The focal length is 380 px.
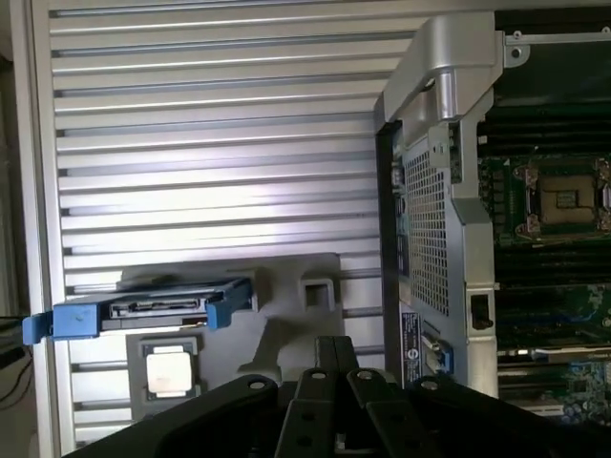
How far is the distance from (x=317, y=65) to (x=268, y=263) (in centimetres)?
20.4

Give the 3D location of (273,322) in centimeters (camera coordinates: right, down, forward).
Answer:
(-3.1, 8.7, 37.0)

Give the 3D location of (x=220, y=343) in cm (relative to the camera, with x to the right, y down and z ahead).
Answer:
(-8.4, 10.9, 37.2)

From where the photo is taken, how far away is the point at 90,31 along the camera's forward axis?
37.8cm

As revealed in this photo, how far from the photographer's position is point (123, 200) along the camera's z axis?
0.378 metres

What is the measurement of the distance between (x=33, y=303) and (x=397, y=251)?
368 millimetres

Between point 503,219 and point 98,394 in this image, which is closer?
point 503,219

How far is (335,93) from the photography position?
0.374 metres

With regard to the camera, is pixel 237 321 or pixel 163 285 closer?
pixel 163 285

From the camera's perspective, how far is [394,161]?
0.348m

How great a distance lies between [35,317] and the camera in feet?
0.704

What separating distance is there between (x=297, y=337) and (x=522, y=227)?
0.244 meters

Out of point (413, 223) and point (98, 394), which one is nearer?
point (413, 223)

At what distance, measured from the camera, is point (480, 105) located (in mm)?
223

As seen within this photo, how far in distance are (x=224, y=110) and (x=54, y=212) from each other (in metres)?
0.201

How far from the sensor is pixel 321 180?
1.233ft

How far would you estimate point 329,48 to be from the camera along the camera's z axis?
37.4cm

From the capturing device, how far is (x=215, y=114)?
37.6cm

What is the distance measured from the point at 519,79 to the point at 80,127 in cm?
40.7

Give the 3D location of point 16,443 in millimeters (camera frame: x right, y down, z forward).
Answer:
(-299, 218, 386)

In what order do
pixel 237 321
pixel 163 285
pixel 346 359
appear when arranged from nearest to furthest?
pixel 346 359 → pixel 163 285 → pixel 237 321

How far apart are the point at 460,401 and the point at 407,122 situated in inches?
9.96

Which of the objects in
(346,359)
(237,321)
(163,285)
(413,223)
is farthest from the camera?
(237,321)
